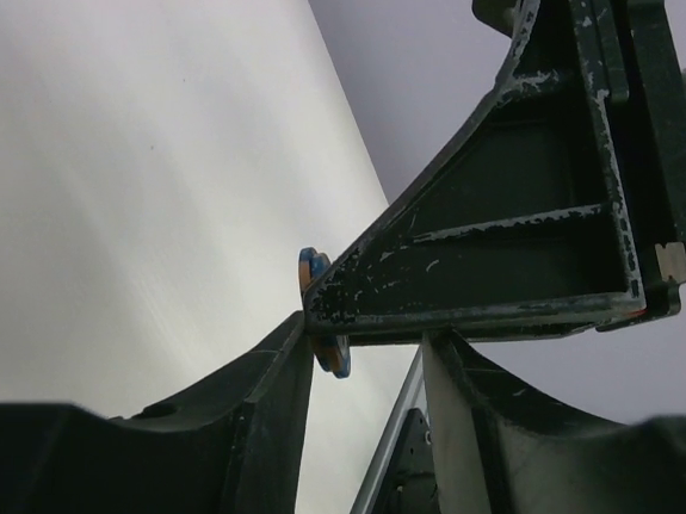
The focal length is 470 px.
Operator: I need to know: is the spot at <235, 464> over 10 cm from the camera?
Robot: No
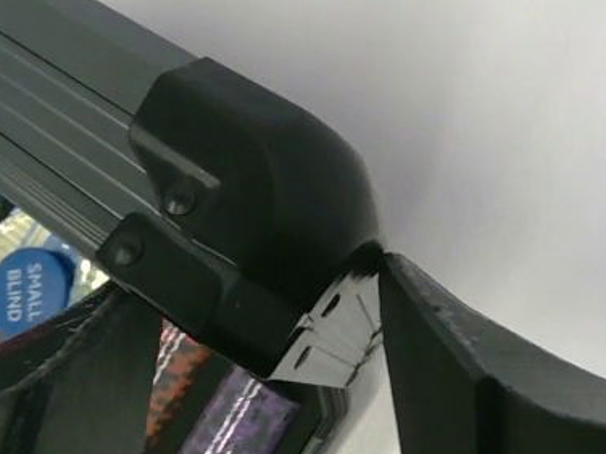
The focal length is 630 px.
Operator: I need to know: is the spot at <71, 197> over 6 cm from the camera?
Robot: Yes
